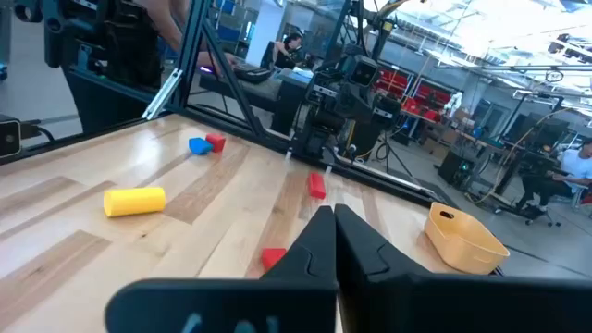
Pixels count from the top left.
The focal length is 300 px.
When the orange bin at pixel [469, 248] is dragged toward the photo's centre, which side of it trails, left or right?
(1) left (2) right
2
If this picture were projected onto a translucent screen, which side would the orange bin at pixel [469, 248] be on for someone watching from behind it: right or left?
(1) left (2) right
1
